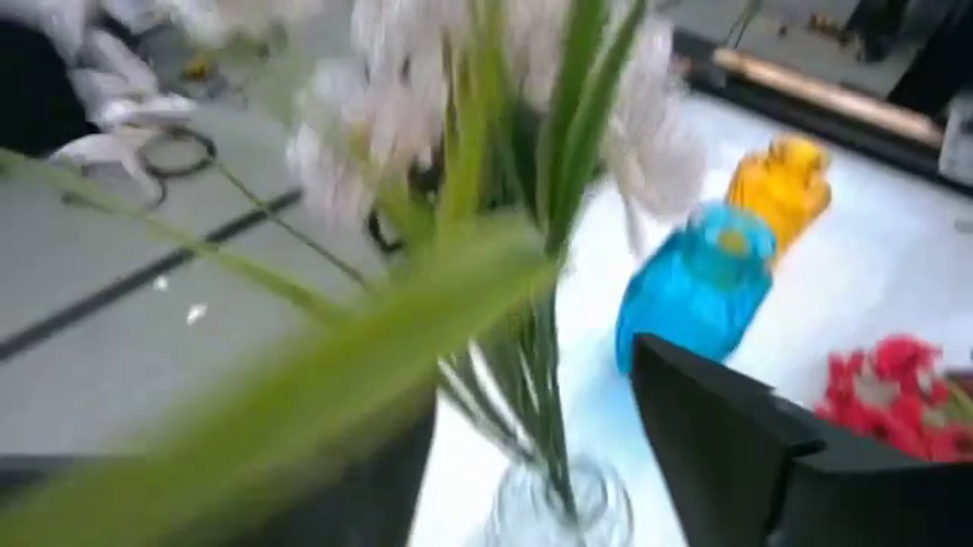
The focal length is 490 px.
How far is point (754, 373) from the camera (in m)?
0.363
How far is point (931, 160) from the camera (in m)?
0.566
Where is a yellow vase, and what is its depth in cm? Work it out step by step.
Position in the image: (779, 187)
Endpoints: (745, 156), (814, 219)
Apparent size = sqrt((814 - 745)**2 + (219 - 156)**2) = 93 px
True size ~ 7.4 cm
Depth = focal length * true size / apparent size = 490 * 7.4 / 93 = 39.0 cm
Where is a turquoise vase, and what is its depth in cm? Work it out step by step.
Position in the image: (697, 289)
Endpoints: (642, 267), (746, 327)
Apparent size = sqrt((746 - 642)**2 + (327 - 267)**2) = 120 px
True size ~ 6.5 cm
Depth = focal length * true size / apparent size = 490 * 6.5 / 120 = 26.5 cm
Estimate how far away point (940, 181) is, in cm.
55.6
